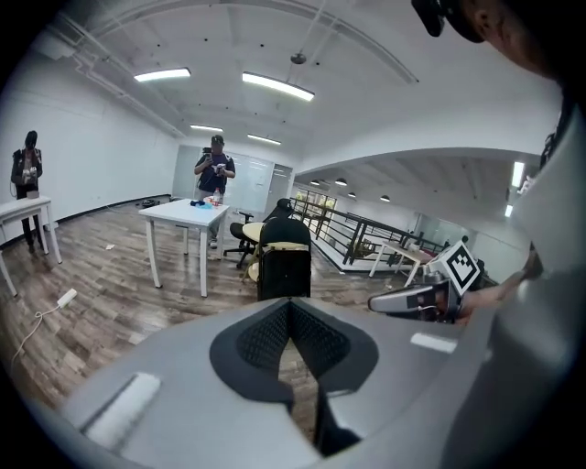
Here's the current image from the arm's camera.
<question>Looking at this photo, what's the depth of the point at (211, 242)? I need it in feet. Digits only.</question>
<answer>6.9</answer>
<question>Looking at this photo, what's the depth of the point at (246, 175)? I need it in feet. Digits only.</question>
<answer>18.3</answer>
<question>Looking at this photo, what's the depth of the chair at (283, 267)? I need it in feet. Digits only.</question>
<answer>3.3</answer>
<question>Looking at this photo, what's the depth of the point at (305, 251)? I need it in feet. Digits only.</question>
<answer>3.5</answer>
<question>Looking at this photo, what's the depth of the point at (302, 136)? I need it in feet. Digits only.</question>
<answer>16.7</answer>
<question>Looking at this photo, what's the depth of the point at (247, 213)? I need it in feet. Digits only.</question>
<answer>6.9</answer>
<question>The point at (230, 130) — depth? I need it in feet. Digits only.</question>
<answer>15.2</answer>
